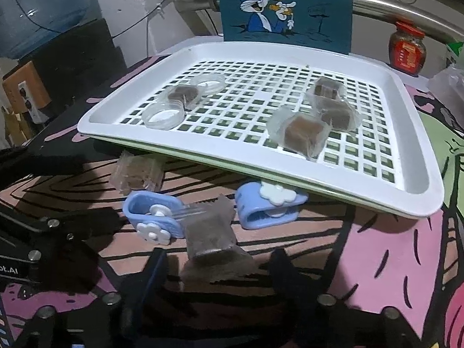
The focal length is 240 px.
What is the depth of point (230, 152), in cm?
13.6
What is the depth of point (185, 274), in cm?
12.2
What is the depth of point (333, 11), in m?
0.286
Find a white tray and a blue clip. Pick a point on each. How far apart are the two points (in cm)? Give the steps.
White tray: pixel (384, 166), depth ~ 14.8 cm
Blue clip: pixel (280, 204), depth ~ 12.5 cm
Offset across the image ~ 9.9 cm
Depth offset = 14.8 - 12.5 = 2.3 cm
Total distance = sqrt(offset across the image**2 + depth offset**2) = sqrt(9.9**2 + 2.3**2) = 10.2 cm
